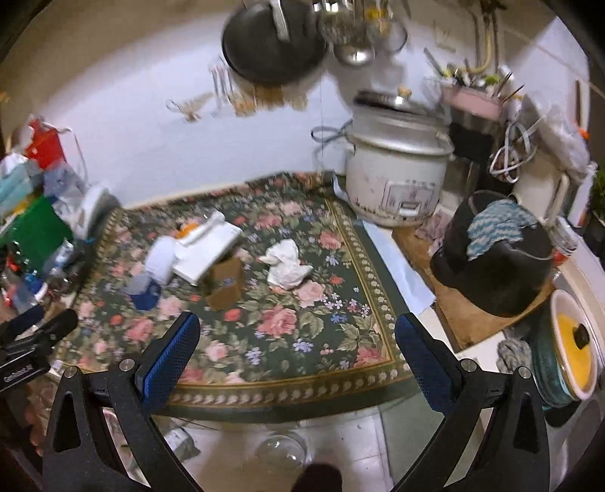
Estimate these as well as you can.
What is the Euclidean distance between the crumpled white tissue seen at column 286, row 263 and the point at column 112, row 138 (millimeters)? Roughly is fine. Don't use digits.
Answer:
six hundred forty-four millimetres
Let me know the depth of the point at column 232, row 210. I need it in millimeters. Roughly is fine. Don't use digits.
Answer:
six hundred twelve millimetres
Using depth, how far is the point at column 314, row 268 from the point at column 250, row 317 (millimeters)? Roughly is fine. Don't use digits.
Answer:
one hundred fifty-two millimetres
